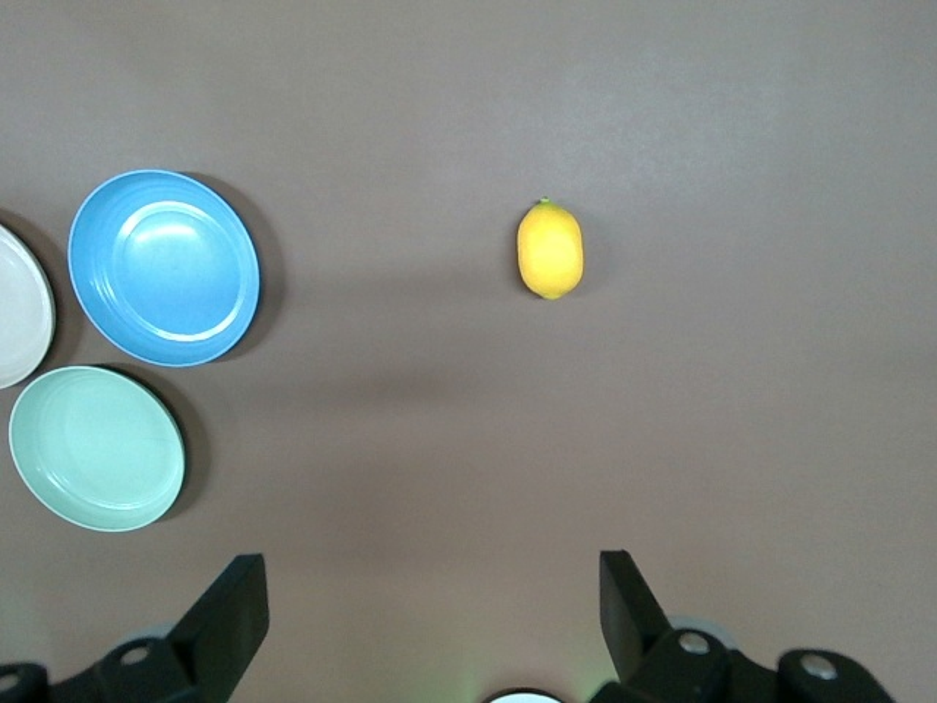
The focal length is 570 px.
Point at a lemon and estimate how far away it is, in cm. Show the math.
Position in the image: (548, 233)
Edges: (551, 202), (551, 299)
Apparent span = 299 − 202 = 97 px
Real span ≈ 8.6 cm
Depth = focal length × real span / apparent span = 570 × 8.6 / 97 = 50.5 cm
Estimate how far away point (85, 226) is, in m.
0.562
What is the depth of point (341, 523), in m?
0.646
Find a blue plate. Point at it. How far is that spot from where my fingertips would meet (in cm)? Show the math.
Where the fingertips would meet: pixel (434, 560), depth ≈ 16.4 cm
Blue plate: pixel (164, 270), depth ≈ 58.0 cm
Forward = object depth − fingertip depth = 58.0 − 16.4 = 41.6 cm
Right of the fingertips ≈ -30.6 cm
Down from the fingertips ≈ -14.6 cm
Straight-line distance = √(forward² + right² + down²) = √(41.6² + (-30.6)² + (-14.6)²) = 53.7 cm
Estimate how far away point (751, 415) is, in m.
0.576
